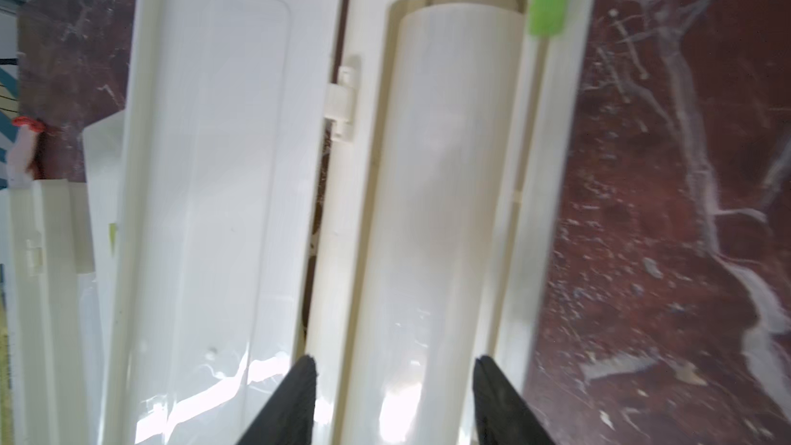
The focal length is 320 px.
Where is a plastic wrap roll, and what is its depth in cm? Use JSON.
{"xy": [458, 44], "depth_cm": 12.4}
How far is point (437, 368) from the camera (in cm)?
13.4
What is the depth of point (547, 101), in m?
0.109
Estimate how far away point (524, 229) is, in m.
0.115
